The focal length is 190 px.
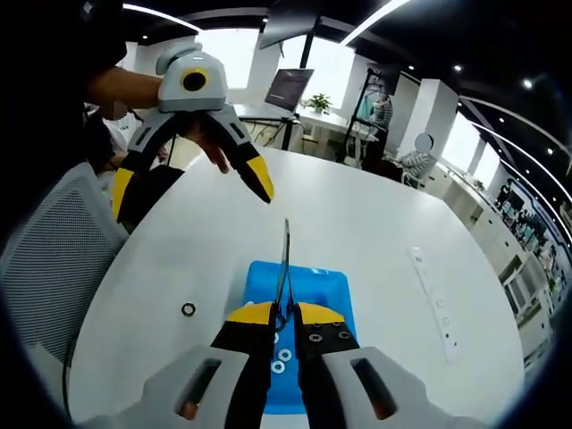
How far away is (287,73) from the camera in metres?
0.738

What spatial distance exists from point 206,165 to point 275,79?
0.701 meters

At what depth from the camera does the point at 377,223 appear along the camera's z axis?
1.440 feet

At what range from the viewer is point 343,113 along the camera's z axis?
3.495 metres

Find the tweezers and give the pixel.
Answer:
[284,256]

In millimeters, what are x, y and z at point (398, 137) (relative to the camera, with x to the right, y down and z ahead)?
(2492, -1830, 3432)

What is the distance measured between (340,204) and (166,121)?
42.3 cm

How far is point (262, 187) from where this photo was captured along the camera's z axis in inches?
7.24

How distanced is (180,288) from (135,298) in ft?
0.239

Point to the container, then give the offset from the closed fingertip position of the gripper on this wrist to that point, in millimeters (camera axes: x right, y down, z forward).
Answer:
(326, 285), offset (49, 28, 113)

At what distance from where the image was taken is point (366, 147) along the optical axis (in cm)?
207.5

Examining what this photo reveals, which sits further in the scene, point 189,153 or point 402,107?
point 402,107

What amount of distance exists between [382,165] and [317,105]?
152.6cm

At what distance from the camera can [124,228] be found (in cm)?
24.4

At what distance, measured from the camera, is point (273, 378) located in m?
0.151

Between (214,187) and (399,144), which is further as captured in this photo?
(399,144)

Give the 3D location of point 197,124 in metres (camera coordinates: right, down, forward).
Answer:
(-0.104, -0.110, 0.184)

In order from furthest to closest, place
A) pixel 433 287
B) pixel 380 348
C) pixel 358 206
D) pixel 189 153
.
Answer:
pixel 189 153, pixel 358 206, pixel 433 287, pixel 380 348

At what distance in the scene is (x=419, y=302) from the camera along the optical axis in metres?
0.266
